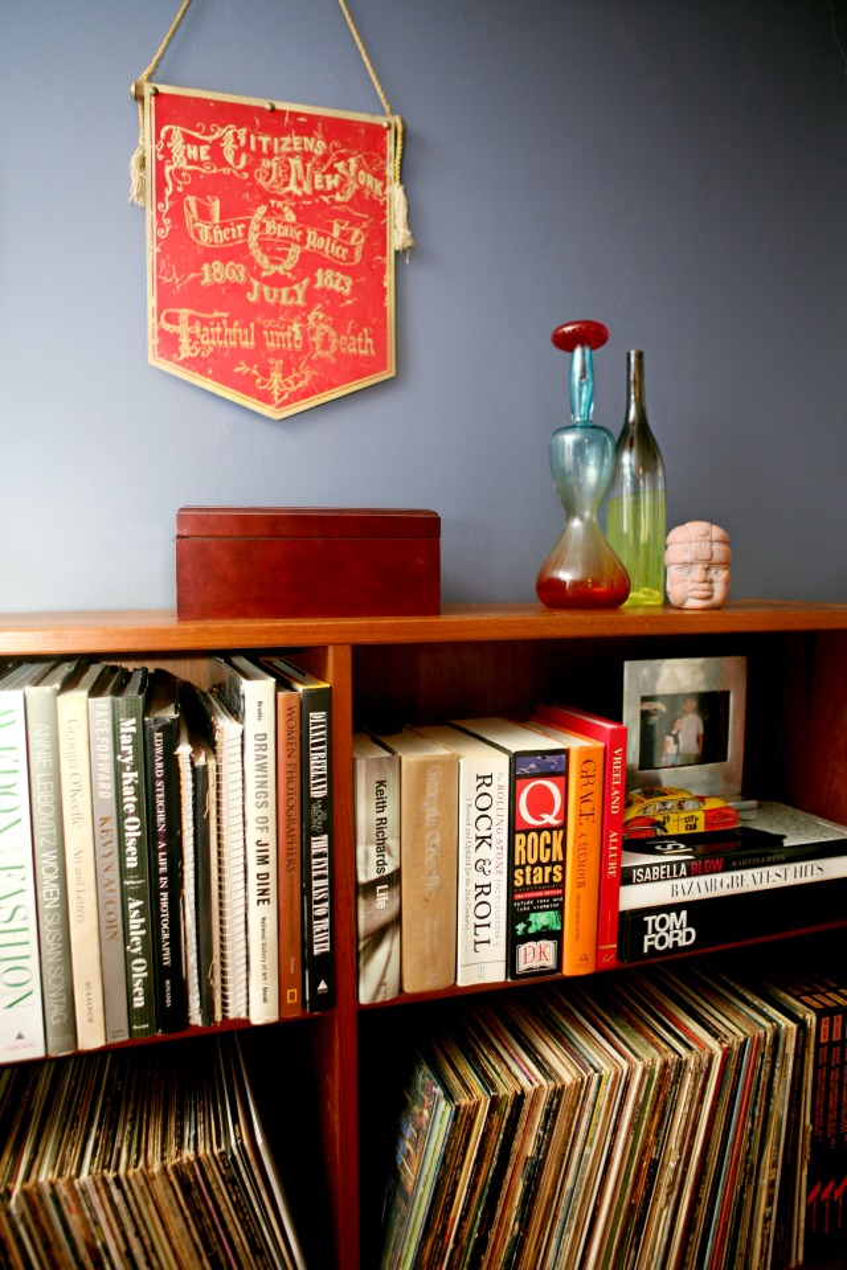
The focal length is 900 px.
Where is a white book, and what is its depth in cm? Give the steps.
Location: (52, 857)
Edge pixels: (44, 675), (60, 1052)
Size in the image = sqrt((60 - 44)^2 + (1052 - 675)^2) = 377 px
Actual size: about 32.0 cm
Depth = focal length * actual size / size in the image = 900 * 32.0 / 377 = 76.4 cm
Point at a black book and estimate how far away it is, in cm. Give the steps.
Location: (314, 830)
Edge pixels: (303, 671), (322, 1007)
Size in the image = sqrt((322 - 303)^2 + (1007 - 671)^2) = 337 px
Actual size: about 30.6 cm
Depth = focal length * actual size / size in the image = 900 * 30.6 / 337 = 81.7 cm
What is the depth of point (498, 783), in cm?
87.1
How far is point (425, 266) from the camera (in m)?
1.116
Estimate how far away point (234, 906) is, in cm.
80.8
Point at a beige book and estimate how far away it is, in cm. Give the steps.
Location: (428, 861)
Edge pixels: (422, 737), (430, 991)
Size in the image = sqrt((430 - 422)^2 + (991 - 737)^2) = 254 px
Actual size: about 24.2 cm
Depth = focal length * actual size / size in the image = 900 * 24.2 / 254 = 85.7 cm
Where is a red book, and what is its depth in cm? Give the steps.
Location: (610, 814)
Edge pixels: (586, 711), (616, 965)
Size in the image = sqrt((616 - 586)^2 + (965 - 711)^2) = 256 px
Actual size: about 25.6 cm
Depth = focal length * actual size / size in the image = 900 * 25.6 / 256 = 90.0 cm
